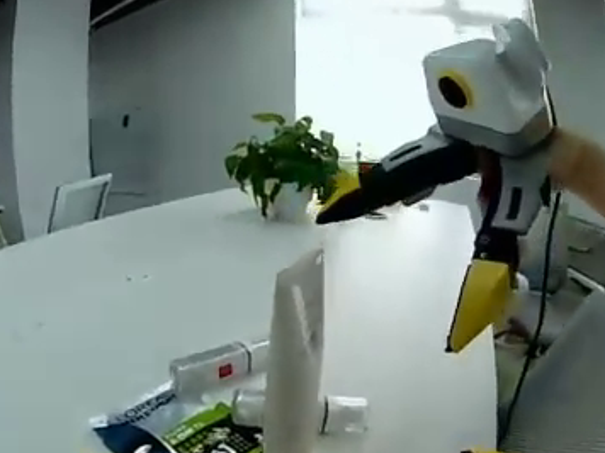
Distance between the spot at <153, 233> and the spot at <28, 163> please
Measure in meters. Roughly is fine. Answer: 2.1 meters
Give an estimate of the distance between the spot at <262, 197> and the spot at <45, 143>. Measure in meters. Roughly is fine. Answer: 2.2 meters
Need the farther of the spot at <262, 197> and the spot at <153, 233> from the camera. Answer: the spot at <262, 197>
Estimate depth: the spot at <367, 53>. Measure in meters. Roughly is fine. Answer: 2.4 meters
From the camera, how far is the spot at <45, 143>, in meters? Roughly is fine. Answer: 2.2 meters
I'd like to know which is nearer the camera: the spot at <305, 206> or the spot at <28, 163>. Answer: the spot at <305, 206>
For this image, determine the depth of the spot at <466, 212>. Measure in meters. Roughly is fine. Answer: 1.6 meters
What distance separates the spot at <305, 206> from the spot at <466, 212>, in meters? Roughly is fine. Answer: 0.9 meters
